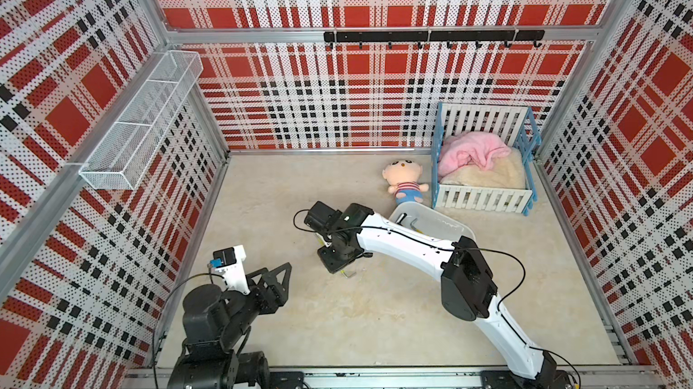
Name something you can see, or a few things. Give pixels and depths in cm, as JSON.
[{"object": "blue white toy crib", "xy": [483, 156], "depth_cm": 101.5}, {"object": "cream fluffy blanket", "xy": [509, 172], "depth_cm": 105.9}, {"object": "white wire mesh shelf", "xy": [119, 161], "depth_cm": 69.5}, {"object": "plush doll pink head", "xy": [402, 176], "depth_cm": 106.8}, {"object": "pink fleece blanket", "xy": [459, 148], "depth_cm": 101.9}]
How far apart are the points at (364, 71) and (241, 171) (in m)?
0.56
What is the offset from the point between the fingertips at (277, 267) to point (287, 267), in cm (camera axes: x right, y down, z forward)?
2.8, -0.6, -2.8
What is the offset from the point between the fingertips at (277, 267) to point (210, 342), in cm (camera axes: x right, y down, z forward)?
-4.4, 6.0, -20.7
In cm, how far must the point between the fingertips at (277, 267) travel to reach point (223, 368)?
23.6
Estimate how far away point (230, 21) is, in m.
0.89
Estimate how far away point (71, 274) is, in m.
0.64
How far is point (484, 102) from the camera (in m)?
1.13
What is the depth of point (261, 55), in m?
0.98
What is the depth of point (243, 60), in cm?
99.6
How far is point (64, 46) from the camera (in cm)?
62.5
